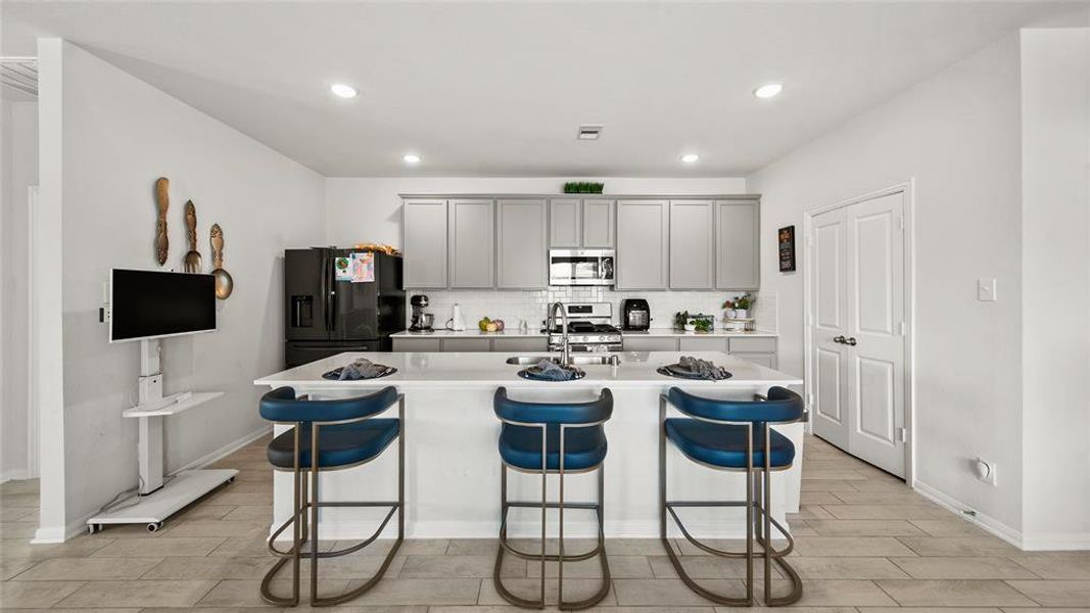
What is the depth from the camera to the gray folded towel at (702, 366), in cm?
229.9
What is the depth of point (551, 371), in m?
2.244
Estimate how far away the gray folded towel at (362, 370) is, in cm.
228.5
